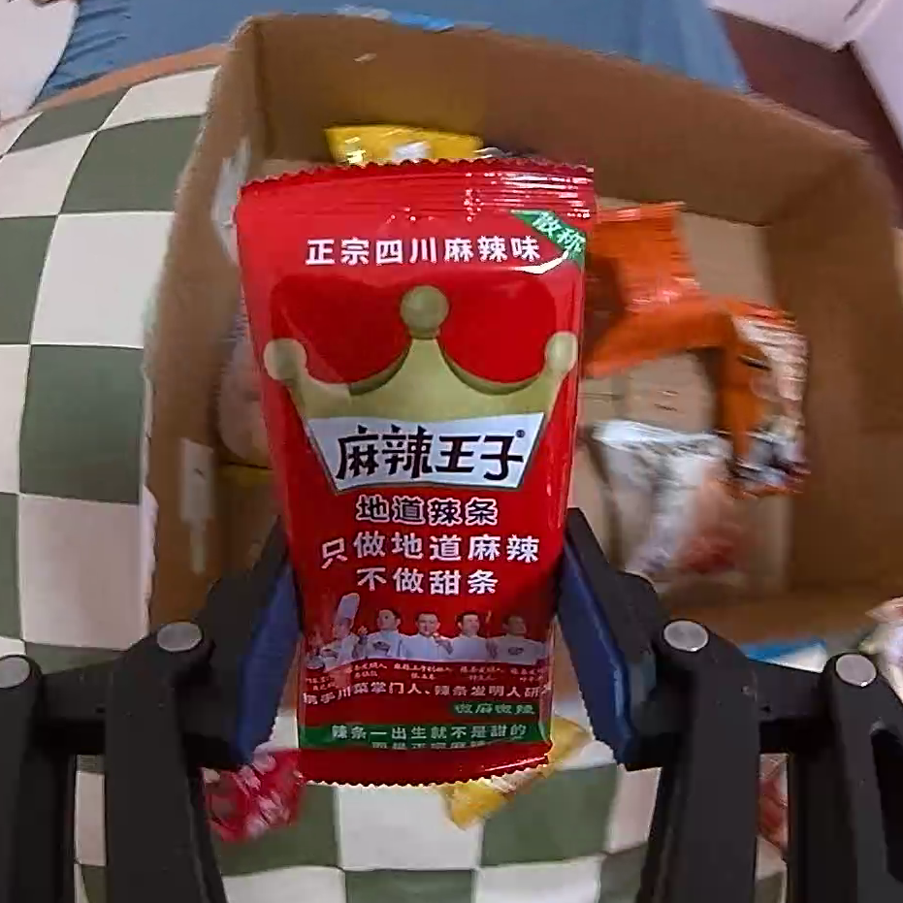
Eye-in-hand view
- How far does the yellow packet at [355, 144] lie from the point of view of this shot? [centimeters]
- ~26.7 centimeters.
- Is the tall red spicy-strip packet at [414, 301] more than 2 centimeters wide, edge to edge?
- Yes.
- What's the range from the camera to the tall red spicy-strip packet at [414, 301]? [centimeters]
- ~8.7 centimeters.
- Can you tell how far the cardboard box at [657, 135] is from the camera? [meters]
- ~0.270 meters.
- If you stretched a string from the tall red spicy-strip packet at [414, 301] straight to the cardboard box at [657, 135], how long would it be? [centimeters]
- ~24.3 centimeters.
